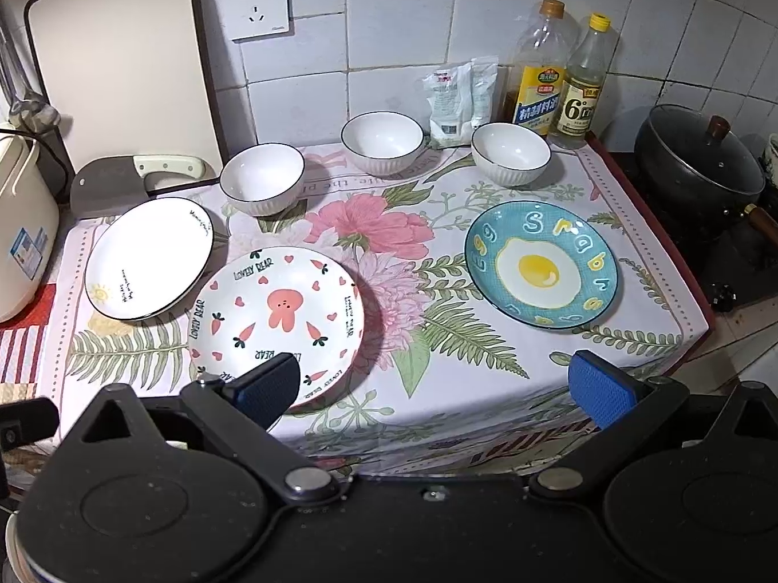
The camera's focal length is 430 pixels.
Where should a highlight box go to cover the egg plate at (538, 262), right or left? Right
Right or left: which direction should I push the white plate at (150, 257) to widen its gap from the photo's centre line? Left
